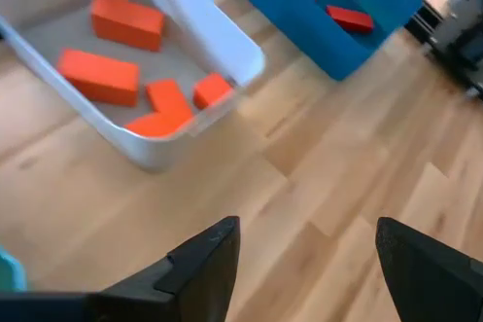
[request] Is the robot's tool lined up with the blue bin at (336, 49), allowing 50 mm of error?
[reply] no
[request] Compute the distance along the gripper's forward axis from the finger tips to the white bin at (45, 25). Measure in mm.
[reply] 224 mm along the approach axis.
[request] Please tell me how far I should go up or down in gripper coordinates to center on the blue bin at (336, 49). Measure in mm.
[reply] The gripper should go 72 mm up.
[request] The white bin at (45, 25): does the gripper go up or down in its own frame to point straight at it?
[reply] Shift up.
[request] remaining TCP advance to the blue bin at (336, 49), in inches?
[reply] 12.3 in from the fingertips.
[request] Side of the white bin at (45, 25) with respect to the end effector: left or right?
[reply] From what I can see, left.
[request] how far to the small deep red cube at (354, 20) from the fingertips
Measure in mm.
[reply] The gap is 426 mm.
